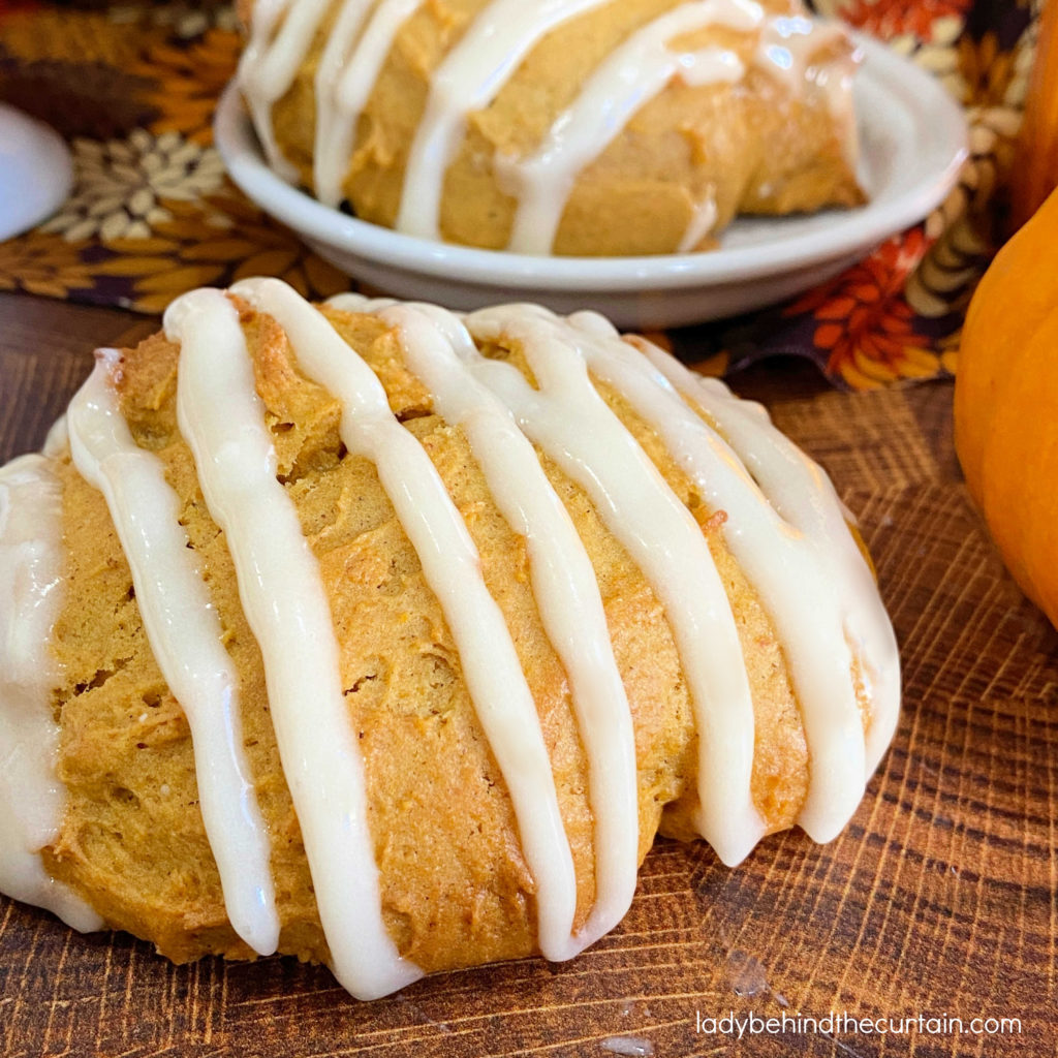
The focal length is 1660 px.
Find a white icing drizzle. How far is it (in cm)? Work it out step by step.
Location: (285, 633)
Edge pixels: (195, 296), (381, 994)
Size in pixels = √((381 - 195)² + (994 - 296)²) = 722 px
Real size ≈ 6.5 cm
Depth = focal length × real size / size in pixels = 1660 × 6.5 / 722 = 14.9 cm
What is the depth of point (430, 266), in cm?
21.1
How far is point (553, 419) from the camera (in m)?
0.161
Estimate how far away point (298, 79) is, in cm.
22.1
